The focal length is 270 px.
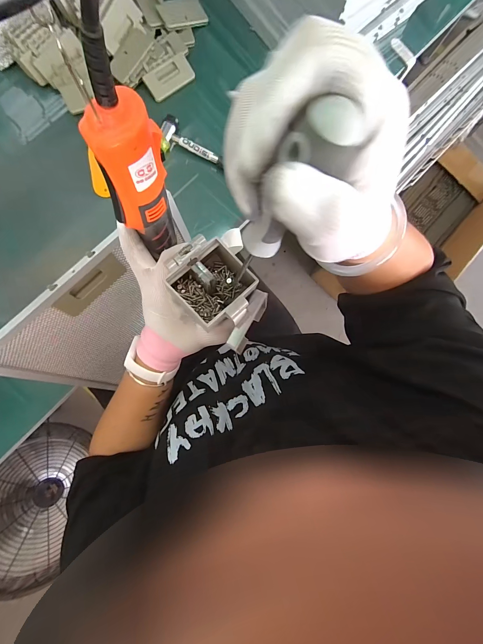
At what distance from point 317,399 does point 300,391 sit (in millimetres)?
22

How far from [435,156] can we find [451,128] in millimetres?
73

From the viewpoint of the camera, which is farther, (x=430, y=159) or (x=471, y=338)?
(x=430, y=159)

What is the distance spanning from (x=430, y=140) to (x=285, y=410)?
0.832 m

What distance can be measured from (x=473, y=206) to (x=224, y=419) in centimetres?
117.4

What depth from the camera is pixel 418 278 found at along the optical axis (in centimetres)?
29.9

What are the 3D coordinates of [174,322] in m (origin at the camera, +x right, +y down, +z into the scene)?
(-0.067, 0.001, 0.274)

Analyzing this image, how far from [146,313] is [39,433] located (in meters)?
0.942

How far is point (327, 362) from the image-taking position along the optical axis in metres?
0.307

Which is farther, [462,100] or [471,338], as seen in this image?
[462,100]

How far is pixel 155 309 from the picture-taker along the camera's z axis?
279 millimetres

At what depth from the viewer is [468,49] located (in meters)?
0.706

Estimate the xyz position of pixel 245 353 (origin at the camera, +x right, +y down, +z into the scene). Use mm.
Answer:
(6, 42, 364)

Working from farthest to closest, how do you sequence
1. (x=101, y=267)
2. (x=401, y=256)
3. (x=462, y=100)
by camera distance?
1. (x=462, y=100)
2. (x=101, y=267)
3. (x=401, y=256)

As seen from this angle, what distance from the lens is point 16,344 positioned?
302 millimetres

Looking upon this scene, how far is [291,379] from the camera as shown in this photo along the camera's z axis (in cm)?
30.5

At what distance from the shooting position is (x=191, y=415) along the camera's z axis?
0.315 metres

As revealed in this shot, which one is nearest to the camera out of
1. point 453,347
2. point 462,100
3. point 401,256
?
point 453,347

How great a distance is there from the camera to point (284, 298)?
106.7cm

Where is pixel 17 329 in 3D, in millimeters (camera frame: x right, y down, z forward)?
(-239, 8, 292)

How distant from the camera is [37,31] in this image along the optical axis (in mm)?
435

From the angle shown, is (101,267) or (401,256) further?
(101,267)

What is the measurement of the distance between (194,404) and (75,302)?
0.610 feet
